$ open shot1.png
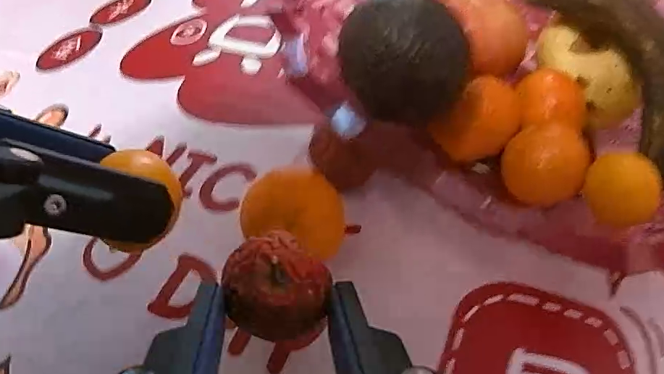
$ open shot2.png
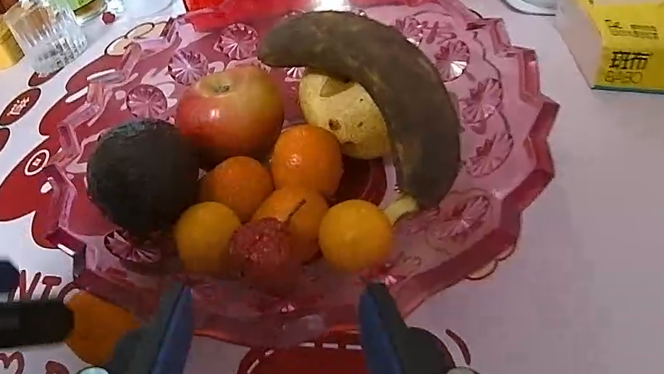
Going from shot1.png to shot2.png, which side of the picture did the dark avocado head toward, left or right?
Left

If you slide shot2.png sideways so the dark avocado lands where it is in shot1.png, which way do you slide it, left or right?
Right

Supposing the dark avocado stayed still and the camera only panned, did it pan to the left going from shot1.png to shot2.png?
No

